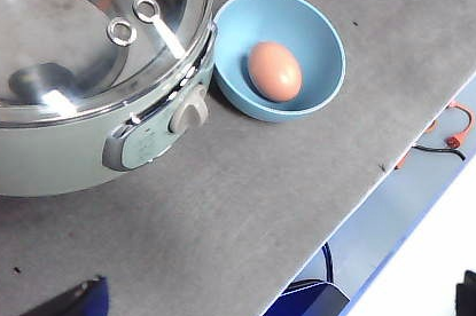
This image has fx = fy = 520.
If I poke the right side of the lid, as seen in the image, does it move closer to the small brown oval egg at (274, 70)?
no
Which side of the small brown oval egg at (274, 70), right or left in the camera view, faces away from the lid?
right
